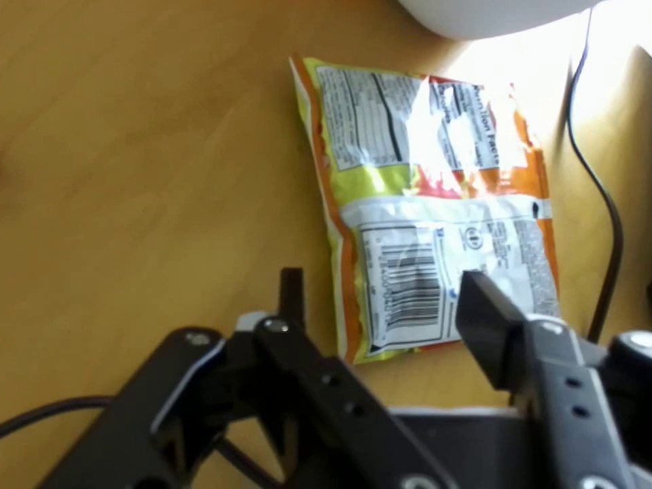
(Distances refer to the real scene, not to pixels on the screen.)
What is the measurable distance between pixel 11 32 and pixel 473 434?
0.181 m

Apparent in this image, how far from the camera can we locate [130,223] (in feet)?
0.545

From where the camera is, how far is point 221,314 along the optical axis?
17.5 cm

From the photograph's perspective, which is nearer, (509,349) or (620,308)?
(509,349)

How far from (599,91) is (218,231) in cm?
24.8

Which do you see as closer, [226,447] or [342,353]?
[226,447]

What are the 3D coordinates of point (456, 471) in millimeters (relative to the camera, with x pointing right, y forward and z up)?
(21, 82, -37)

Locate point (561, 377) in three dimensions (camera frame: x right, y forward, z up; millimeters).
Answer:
(45, 99, -26)

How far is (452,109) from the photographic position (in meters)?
0.227

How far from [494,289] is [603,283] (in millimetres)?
152

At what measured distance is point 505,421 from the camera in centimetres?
9.6

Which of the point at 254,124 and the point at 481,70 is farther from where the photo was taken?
the point at 481,70

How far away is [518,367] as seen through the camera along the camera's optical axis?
0.429ft

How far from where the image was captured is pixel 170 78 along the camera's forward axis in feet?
0.600

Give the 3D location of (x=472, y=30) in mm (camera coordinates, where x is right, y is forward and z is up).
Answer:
(63, 222, 93)

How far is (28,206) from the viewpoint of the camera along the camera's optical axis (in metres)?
0.153

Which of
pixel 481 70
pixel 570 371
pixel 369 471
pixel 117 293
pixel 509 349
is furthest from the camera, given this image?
pixel 481 70

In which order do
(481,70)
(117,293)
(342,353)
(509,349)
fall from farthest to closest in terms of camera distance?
(481,70), (342,353), (117,293), (509,349)

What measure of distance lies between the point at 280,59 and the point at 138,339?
12.5 cm

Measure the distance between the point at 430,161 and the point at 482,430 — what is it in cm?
13.6

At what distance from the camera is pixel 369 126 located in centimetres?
19.9

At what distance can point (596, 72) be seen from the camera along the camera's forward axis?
1.002ft

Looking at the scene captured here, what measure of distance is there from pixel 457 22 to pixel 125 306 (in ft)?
0.588
